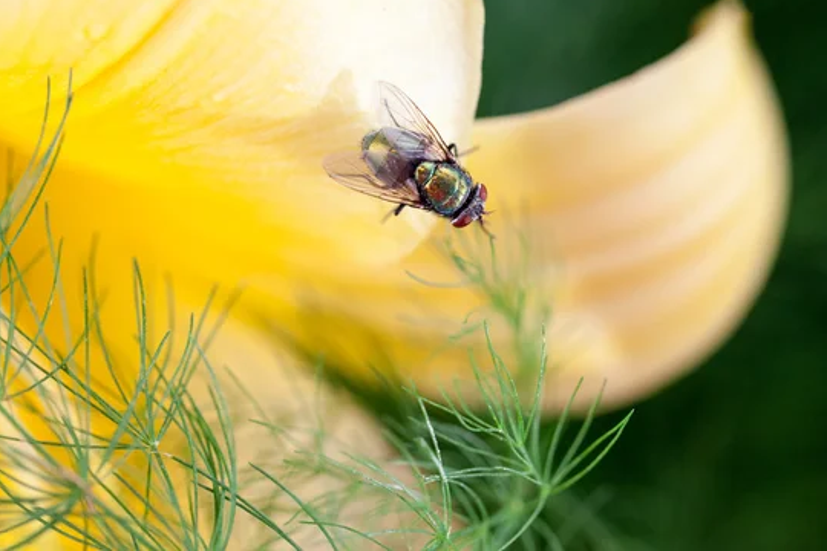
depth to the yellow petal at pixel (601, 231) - 116mm
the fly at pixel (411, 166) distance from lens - 110mm
